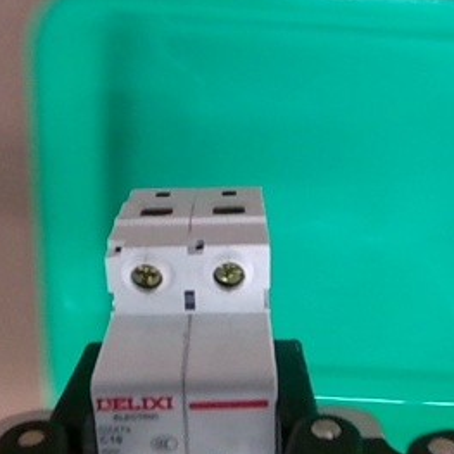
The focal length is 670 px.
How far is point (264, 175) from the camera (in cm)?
33.8
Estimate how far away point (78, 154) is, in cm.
31.2
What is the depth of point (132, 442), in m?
0.132
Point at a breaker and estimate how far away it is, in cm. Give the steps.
Location: (185, 370)
Edges: (95, 368), (274, 364)
Size in the image = √((274 - 95)² + (368 - 364)²) = 179 px
Real size ≈ 3.6 cm
Distance = focal length × real size / size in the image = 670 × 3.6 / 179 = 13.5 cm
